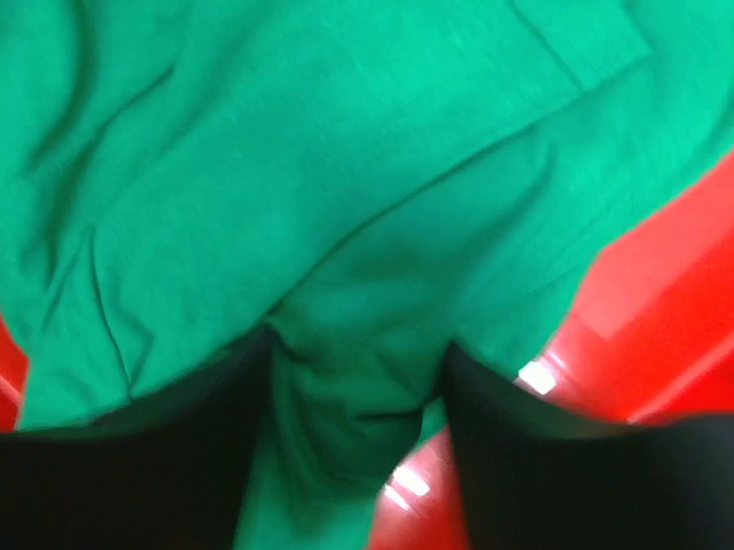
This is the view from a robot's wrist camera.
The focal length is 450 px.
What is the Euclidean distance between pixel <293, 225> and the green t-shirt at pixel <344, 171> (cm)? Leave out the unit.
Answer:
2.1
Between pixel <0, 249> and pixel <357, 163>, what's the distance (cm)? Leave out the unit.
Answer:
11.6
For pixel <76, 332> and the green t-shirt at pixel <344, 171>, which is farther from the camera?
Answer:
pixel <76, 332>
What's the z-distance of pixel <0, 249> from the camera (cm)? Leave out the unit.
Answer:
13.9
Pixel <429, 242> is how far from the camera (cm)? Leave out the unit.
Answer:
12.0
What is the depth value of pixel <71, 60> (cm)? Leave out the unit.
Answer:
13.4
